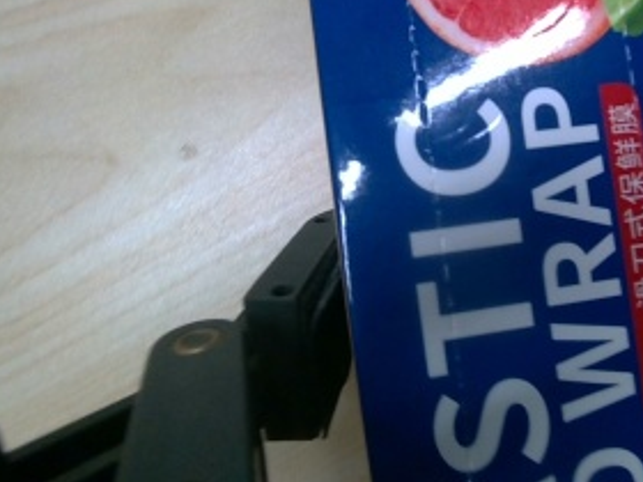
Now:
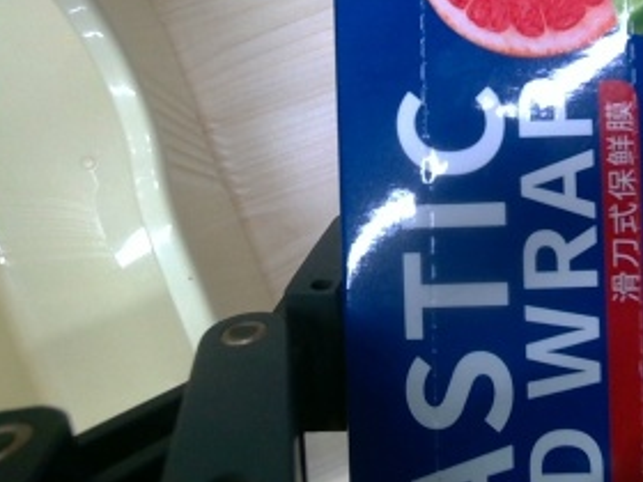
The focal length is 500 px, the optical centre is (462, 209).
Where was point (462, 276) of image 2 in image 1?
moved
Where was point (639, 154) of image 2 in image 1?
moved
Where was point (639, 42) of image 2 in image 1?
moved
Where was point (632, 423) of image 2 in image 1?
moved
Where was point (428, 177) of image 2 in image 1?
moved
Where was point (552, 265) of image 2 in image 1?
moved
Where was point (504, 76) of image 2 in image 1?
moved
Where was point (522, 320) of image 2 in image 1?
moved
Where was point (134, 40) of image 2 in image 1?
out of view
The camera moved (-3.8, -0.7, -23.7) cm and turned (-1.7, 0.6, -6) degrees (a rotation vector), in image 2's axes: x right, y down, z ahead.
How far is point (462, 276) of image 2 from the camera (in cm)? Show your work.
Match in image 1: it moved, so can't triangulate
Depth ≈ 7.0 cm
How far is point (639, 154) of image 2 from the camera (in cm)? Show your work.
Match in image 1: it moved, so can't triangulate
Depth ≈ 7.0 cm
